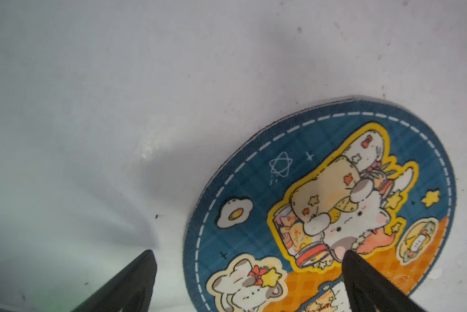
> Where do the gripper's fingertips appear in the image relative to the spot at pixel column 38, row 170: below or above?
below
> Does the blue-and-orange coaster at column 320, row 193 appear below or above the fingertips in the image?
above
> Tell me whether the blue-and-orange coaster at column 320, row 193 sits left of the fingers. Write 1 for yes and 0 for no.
0
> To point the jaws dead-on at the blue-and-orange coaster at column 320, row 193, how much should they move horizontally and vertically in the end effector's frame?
right by 3.7 cm, up by 2.4 cm
